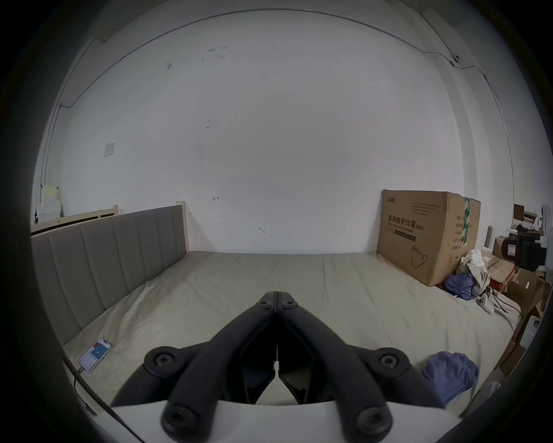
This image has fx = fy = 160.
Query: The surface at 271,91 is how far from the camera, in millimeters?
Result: 971 millimeters
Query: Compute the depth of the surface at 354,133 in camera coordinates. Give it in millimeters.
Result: 1021 millimeters
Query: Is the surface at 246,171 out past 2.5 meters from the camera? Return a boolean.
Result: false
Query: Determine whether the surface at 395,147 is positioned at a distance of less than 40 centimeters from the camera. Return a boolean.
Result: false
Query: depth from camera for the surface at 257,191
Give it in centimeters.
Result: 110.4 centimeters
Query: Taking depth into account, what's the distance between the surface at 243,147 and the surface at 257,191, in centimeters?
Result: 32.8 centimeters
